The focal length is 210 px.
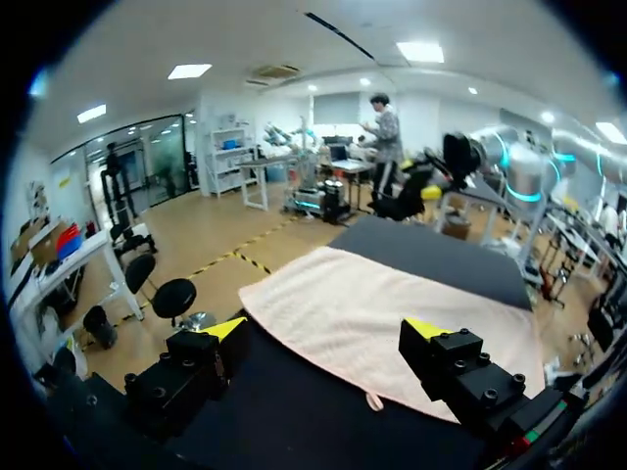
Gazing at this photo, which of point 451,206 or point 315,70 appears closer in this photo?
point 451,206

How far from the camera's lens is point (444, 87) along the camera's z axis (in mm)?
2360

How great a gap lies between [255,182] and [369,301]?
408.7cm

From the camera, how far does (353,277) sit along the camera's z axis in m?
0.49

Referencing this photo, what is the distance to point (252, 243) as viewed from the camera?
6.739 ft

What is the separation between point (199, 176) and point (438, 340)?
4.31m

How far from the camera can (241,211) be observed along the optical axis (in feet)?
9.17

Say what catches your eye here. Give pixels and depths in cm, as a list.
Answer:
- towel (372,295): 43.8 cm

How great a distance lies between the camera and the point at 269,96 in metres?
3.26

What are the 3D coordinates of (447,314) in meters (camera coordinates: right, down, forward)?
(0.273, 0.158, 0.372)

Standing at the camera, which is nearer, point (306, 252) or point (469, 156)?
point (469, 156)

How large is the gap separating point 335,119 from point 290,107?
1.00 m

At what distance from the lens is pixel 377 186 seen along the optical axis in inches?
81.84

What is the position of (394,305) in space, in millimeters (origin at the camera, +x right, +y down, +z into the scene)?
(155, 134, 410)

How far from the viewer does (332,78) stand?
8.593 ft

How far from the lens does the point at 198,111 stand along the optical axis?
2.59 m

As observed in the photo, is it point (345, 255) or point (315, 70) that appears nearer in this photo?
point (345, 255)

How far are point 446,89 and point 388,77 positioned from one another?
1099mm
